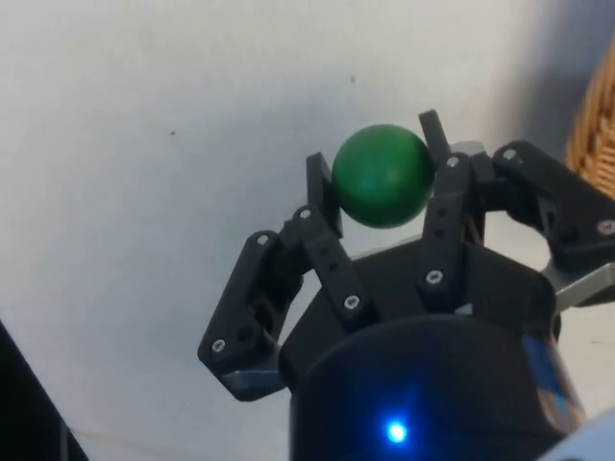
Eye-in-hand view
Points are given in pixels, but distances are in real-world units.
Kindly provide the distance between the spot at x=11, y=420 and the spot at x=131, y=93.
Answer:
14.8 inches
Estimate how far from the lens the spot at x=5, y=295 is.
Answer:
17.8 inches
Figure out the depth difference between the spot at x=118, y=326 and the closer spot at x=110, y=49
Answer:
5.4 inches
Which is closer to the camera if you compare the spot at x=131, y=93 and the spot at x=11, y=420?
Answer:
The spot at x=131, y=93
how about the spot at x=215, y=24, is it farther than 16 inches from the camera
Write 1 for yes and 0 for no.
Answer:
0
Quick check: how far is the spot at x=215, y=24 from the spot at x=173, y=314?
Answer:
9.0 inches
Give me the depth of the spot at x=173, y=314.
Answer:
17.9 inches
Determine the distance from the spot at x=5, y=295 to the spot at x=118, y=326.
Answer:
3.4 inches
